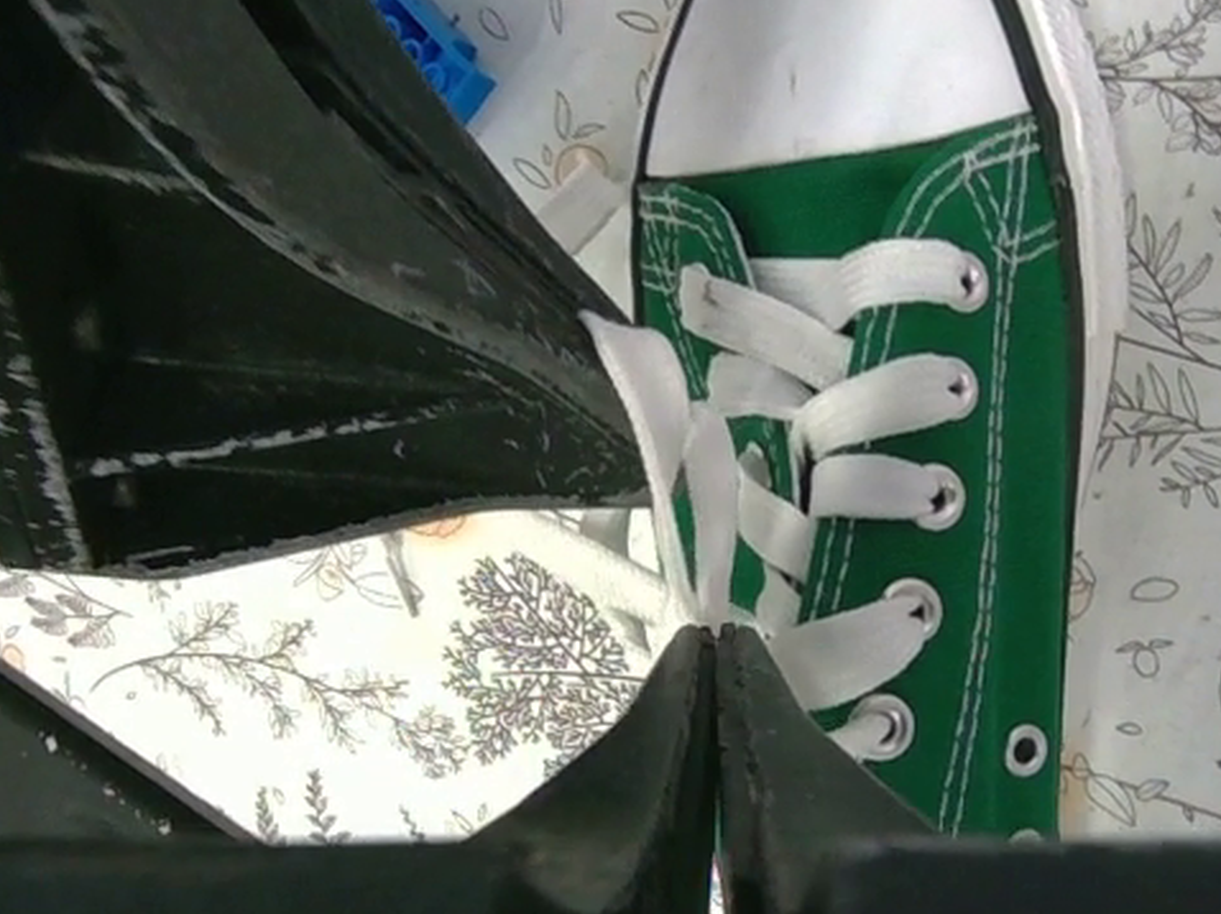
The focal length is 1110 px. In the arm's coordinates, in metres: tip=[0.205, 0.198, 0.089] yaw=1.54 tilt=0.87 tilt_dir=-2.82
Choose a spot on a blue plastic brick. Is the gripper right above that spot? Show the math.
Blue plastic brick: pixel (453, 54)
Going straight down, the gripper lands at: (881, 572)
Offset right in the image ≈ -0.088 m
Offset up in the image ≈ 0.109 m
Image right, in the arm's axes = (cos(yaw), sin(yaw)) = (cos(1.54), sin(1.54)) = (0.031, 1.000)
Image up, in the arm's axes = (-sin(yaw), cos(yaw)) = (-1.000, 0.031)
Move = offset right × image right + offset up × image up = -0.088 × (0.031, 1.000) + 0.109 × (-1.000, 0.031) = (-0.112, -0.085) m
Goal = tip + move = (0.205, 0.198) + (-0.112, -0.085) = (0.093, 0.113) m
Length of the move = √((-0.112)² + (-0.085)²) = 0.141 m
Lined up (within 0.02 m)? 0.141 ≥ 0.02, so no
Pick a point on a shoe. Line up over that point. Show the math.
Shoe: pixel (859, 366)
Going straight down, the gripper lands at: (881, 572)
Offset right in the image ≈ 0.012 m
Offset up in the image ≈ 0.038 m
Image right, in the arm's axes = (cos(yaw), sin(yaw)) = (cos(1.54), sin(1.54)) = (0.031, 1.000)
Image up, in the arm's axes = (-sin(yaw), cos(yaw)) = (-1.000, 0.031)
Move = offset right × image right + offset up × image up = 0.012 × (0.031, 1.000) + 0.038 × (-1.000, 0.031) = (-0.038, 0.013) m
Goal = tip + move = (0.205, 0.198) + (-0.038, 0.013) = (0.167, 0.211) m
Length of the move = √((-0.038)² + 0.013²) = 0.040 m
Lined up to begin with (within 0.02 m)? 0.040 ≥ 0.02, so no
